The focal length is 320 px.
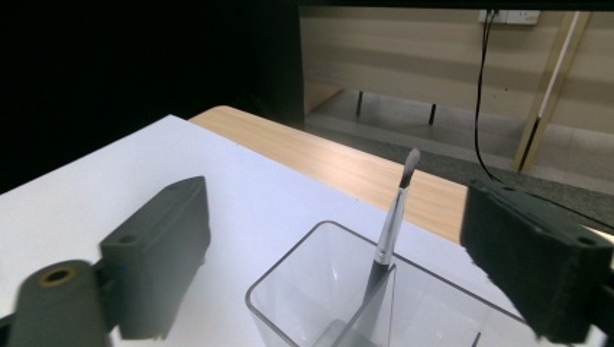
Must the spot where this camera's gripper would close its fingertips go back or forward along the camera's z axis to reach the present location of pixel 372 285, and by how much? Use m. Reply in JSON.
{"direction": "forward", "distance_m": 0.035}

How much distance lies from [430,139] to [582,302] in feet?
5.506

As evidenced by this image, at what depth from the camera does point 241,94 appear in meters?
1.486

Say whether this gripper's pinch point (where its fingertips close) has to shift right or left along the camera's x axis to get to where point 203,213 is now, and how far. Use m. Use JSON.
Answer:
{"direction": "left", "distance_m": 0.039}

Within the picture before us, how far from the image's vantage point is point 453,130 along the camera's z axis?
1.654 m

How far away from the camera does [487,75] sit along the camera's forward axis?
3.889 ft

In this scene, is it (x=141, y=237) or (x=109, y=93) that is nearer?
(x=141, y=237)

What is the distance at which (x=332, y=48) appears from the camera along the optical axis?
5.008ft

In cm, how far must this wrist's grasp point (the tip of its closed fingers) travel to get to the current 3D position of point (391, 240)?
4.5

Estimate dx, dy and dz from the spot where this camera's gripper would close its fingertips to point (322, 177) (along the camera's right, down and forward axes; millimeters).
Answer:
(11, -1, 285)

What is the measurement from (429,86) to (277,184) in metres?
1.186

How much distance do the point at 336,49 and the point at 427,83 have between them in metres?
0.466

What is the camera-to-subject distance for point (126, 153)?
0.463m

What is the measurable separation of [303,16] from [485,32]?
0.827m

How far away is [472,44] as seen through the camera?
114.9 cm

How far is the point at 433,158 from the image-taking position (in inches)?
59.33

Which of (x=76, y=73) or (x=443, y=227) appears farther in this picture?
(x=76, y=73)

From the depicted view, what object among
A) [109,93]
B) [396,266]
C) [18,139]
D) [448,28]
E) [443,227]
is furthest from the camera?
[448,28]

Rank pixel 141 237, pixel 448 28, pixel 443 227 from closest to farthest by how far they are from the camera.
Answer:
pixel 141 237 → pixel 443 227 → pixel 448 28

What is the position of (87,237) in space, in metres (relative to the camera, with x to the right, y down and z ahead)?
(-0.230, 0.068, 0.328)

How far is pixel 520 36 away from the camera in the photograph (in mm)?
1059

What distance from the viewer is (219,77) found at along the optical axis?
1332mm

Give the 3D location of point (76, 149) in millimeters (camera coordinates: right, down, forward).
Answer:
(-715, -72, 968)

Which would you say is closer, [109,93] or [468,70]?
[109,93]

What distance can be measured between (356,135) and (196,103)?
87.7 cm

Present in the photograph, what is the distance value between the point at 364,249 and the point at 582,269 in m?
0.104

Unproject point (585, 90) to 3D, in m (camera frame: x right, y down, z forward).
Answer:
(0.929, -0.275, 1.040)
